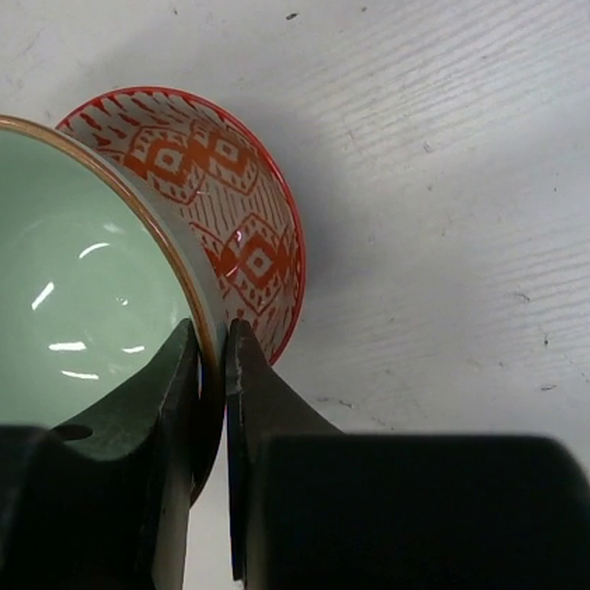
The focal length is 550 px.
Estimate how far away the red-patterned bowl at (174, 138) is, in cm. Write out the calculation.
Real size ≈ 9.9 cm
Opposite edges: (118, 90), (302, 293)
Apparent size = √((302 - 118)² + (293 - 90)²) = 274 px
Distance from the camera = focal length × real size / apparent size = 550 × 9.9 / 274 = 19.9 cm
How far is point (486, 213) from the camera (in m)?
0.203
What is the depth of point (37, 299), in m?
0.180
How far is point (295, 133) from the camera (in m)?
0.224
